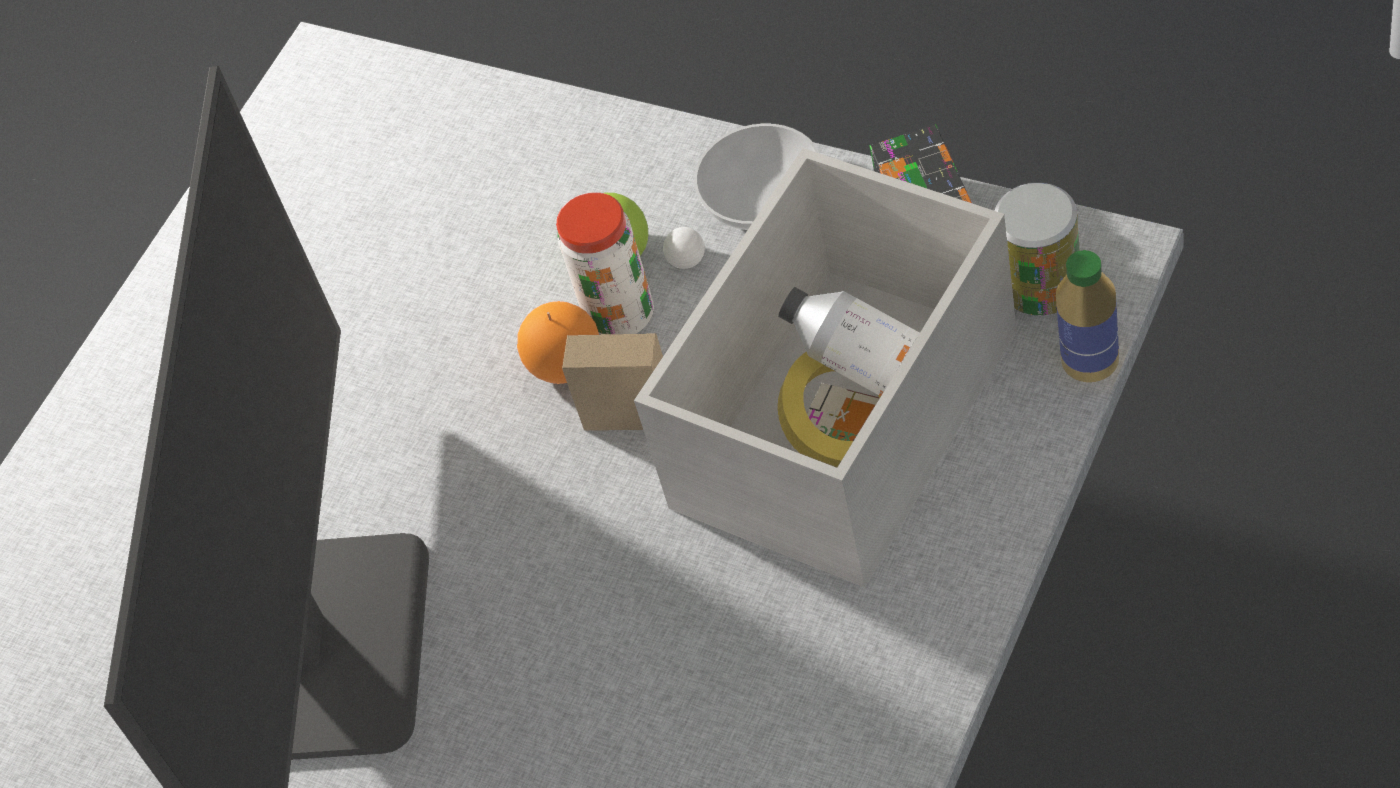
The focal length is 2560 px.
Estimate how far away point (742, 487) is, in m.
2.190
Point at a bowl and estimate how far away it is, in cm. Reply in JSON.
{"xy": [746, 170], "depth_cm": 250.9}
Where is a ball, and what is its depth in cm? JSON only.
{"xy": [683, 247], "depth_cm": 242.8}
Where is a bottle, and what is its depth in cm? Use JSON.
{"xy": [849, 336], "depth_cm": 219.7}
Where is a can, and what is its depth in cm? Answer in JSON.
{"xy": [1038, 243], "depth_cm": 227.0}
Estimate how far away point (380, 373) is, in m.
2.445
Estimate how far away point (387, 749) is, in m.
2.197
